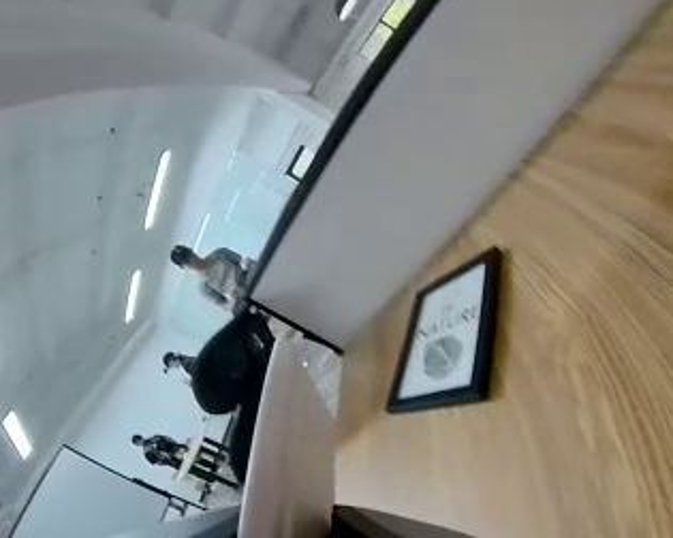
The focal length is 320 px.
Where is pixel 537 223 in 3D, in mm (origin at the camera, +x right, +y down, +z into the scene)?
(239, -65, 371)

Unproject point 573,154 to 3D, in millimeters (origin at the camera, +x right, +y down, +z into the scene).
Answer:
(297, -160, 376)

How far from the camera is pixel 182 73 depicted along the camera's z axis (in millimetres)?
2261

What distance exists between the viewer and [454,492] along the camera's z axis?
0.24m

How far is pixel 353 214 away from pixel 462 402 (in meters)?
0.37

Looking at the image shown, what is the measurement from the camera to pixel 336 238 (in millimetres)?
598

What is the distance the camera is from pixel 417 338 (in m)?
0.44

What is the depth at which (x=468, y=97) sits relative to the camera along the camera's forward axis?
1.522ft

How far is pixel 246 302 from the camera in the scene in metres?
0.69

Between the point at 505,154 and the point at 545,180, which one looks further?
the point at 505,154

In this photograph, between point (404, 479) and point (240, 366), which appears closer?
point (404, 479)

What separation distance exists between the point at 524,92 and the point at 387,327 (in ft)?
1.42

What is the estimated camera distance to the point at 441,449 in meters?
0.28

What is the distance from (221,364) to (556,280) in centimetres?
57.9

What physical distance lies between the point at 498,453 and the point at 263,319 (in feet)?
1.92

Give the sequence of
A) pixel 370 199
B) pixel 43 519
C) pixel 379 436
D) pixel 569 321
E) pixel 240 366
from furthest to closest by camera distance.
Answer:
pixel 43 519, pixel 240 366, pixel 370 199, pixel 379 436, pixel 569 321

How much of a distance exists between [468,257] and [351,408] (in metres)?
0.30

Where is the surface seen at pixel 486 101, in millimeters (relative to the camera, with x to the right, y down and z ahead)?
(217, -255, 462)

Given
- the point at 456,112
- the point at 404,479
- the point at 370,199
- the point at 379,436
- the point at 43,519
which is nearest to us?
the point at 404,479

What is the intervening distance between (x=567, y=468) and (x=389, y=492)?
20.2 centimetres

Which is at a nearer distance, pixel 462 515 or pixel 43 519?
pixel 462 515

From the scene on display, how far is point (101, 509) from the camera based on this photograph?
59.51 inches

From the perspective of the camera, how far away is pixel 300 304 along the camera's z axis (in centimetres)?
68.4
